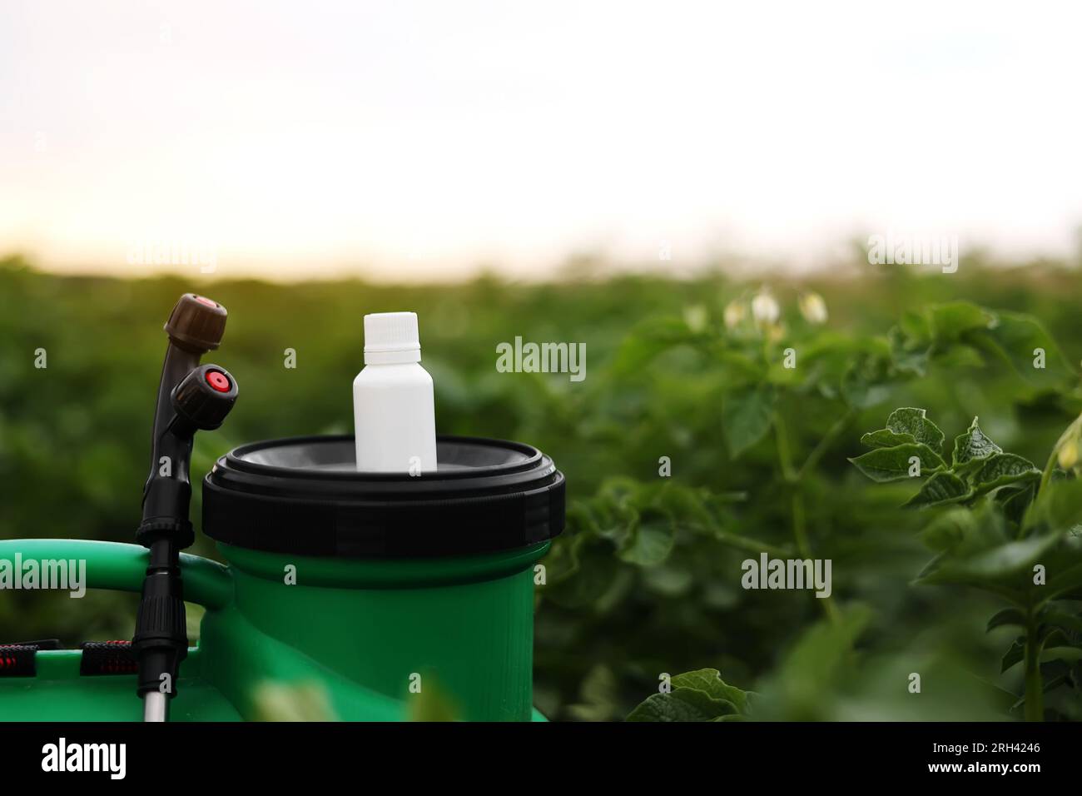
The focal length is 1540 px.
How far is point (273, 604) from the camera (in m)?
0.668
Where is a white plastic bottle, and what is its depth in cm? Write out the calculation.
Location: (394, 399)
Edge pixels: (389, 312), (399, 470)
Apparent span = √((399 - 389)² + (470 - 312)²) = 158 px
Real span ≈ 7.1 cm
Depth = focal length × real span / apparent span = 1540 × 7.1 / 158 = 69.2 cm
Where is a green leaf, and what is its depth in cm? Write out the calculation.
Location: (994, 566)
Edge pixels: (920, 582), (1057, 541)
Apparent span = √((1057 - 920)² + (582 - 541)²) = 143 px
Real span ≈ 5.4 cm
Depth = focal length × real span / apparent span = 1540 × 5.4 / 143 = 58.2 cm
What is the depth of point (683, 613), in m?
1.099
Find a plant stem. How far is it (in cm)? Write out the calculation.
Location: (800, 503)
Edge pixels: (776, 411), (832, 622)
Apparent span = √((832 - 776)² + (622 - 411)²) = 218 px
Real span ≈ 13.9 cm
Depth = focal length × real span / apparent span = 1540 × 13.9 / 218 = 98.2 cm
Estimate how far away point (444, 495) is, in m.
0.644
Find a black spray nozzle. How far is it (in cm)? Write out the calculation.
Location: (174, 492)
Edge pixels: (148, 719), (201, 297)
Apparent span = √((201 - 148)² + (719 - 297)²) = 425 px
Real span ≈ 19.0 cm
Depth = focal length × real span / apparent span = 1540 × 19.0 / 425 = 68.8 cm
